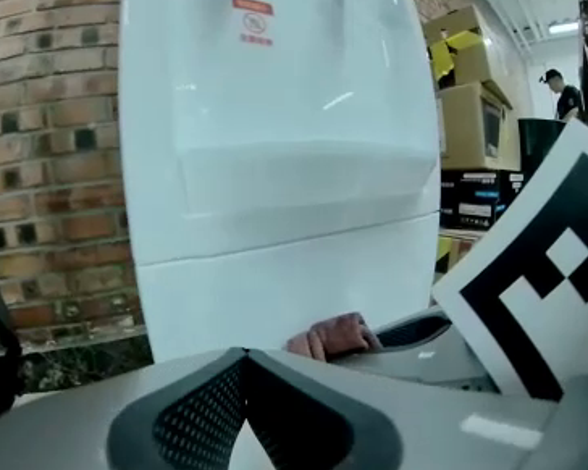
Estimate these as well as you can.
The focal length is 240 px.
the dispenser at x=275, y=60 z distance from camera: 16.1 cm.
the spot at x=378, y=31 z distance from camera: 22.0 cm.
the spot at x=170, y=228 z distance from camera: 11.1 cm.
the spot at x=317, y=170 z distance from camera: 15.0 cm.
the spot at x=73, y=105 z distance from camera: 33.0 cm.
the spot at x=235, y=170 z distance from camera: 12.3 cm.
